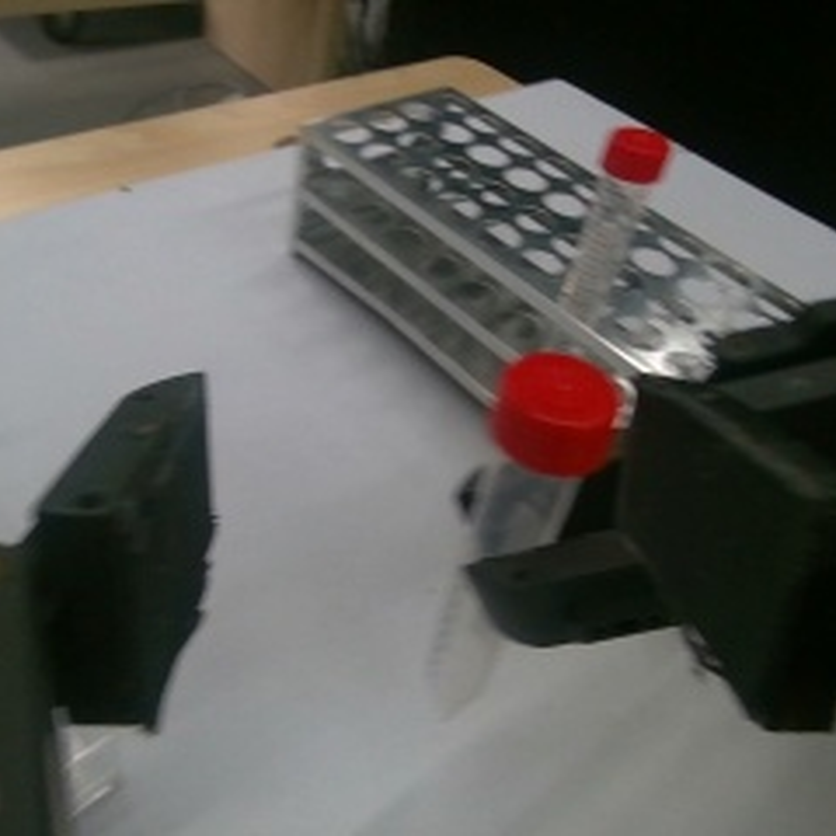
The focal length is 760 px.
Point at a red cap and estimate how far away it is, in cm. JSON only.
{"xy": [555, 412], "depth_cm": 12.5}
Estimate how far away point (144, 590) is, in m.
0.08
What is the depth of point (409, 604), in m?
0.27
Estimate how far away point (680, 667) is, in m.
0.27
